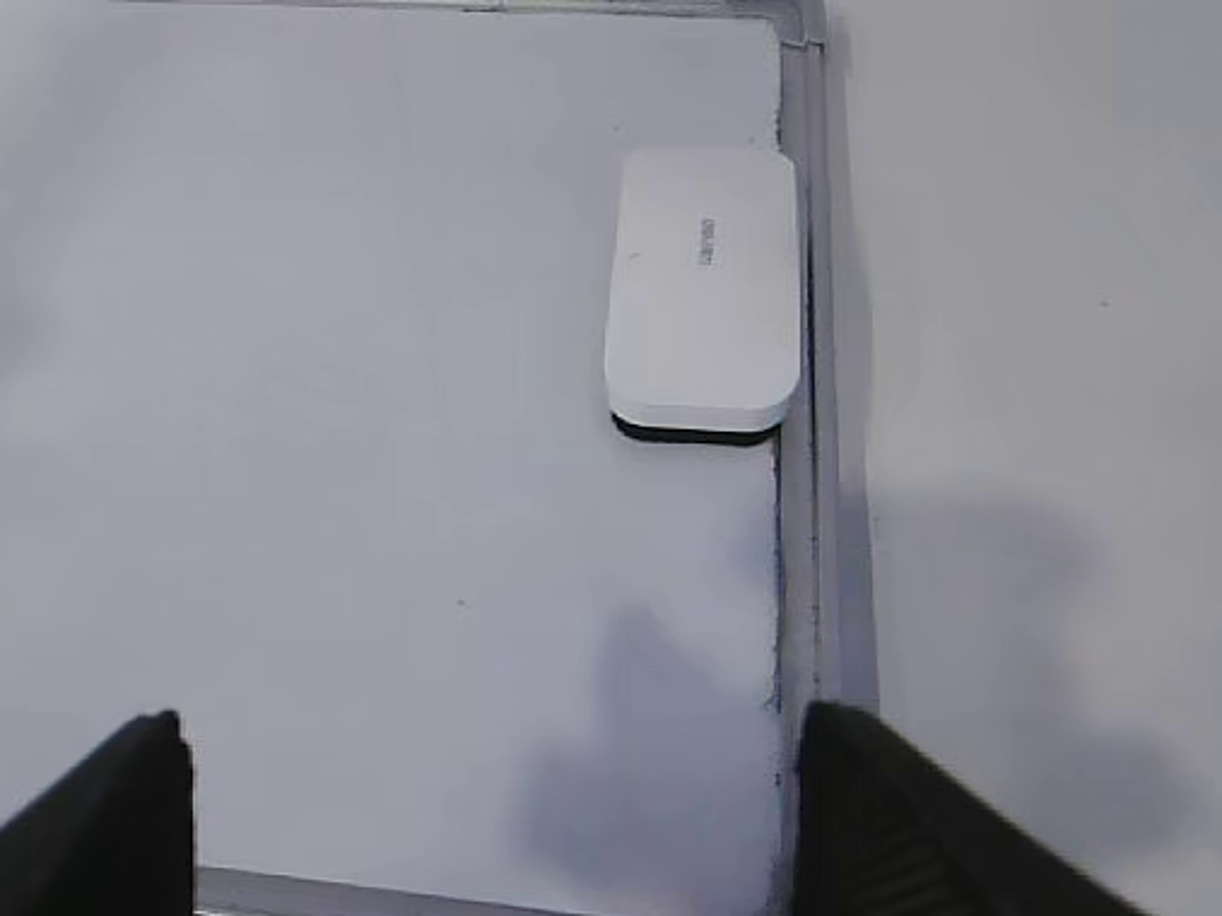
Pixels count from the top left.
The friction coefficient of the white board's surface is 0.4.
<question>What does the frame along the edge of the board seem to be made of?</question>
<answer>It looks like grey metal, possibly aluminium.</answer>
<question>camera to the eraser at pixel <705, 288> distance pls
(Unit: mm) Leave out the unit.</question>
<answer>402</answer>
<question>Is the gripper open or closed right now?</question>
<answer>The gripper is open, with its two dark fingers spread wide apart.</answer>
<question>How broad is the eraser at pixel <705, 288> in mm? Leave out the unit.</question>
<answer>64</answer>
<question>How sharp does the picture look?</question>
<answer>Soft and slightly blurry</answer>
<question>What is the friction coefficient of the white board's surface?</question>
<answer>0.4</answer>
